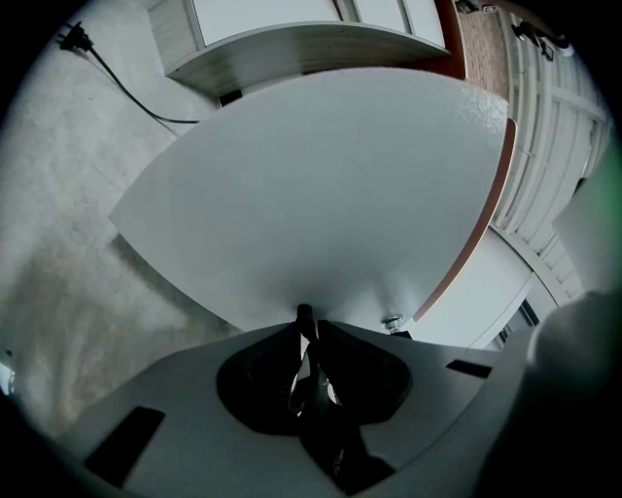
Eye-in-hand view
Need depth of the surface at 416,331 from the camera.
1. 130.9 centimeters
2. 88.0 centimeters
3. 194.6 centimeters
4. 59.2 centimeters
2
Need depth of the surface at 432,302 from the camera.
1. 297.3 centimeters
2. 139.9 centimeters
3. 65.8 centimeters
3
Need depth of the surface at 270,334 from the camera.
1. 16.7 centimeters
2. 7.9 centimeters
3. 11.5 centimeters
2
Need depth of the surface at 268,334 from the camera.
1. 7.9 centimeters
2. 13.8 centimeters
1
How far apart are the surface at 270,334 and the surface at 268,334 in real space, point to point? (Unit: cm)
0.1 centimeters
